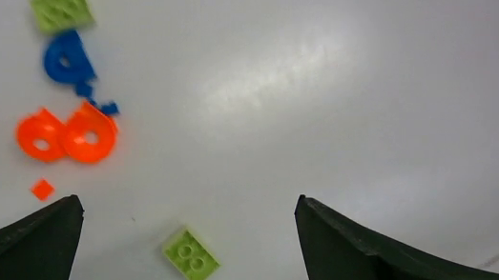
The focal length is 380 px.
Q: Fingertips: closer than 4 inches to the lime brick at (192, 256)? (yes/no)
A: No
